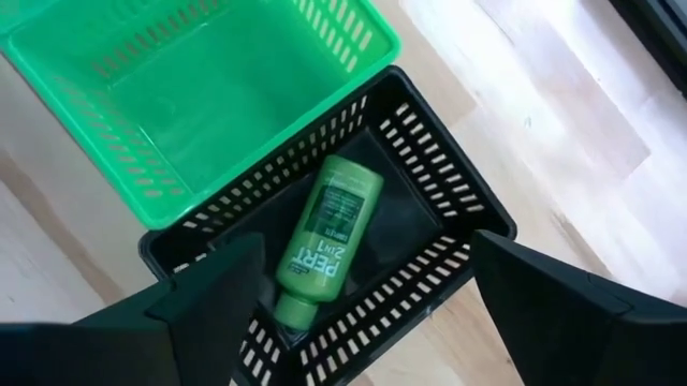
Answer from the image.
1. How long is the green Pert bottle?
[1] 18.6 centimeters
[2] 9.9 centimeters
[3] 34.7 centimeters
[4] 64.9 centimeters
[2]
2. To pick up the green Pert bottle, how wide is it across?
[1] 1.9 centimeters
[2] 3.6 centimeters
[2]
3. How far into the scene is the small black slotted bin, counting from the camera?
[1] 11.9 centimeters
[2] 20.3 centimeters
[2]
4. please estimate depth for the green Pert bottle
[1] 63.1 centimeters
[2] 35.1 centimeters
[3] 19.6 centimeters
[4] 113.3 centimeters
[3]
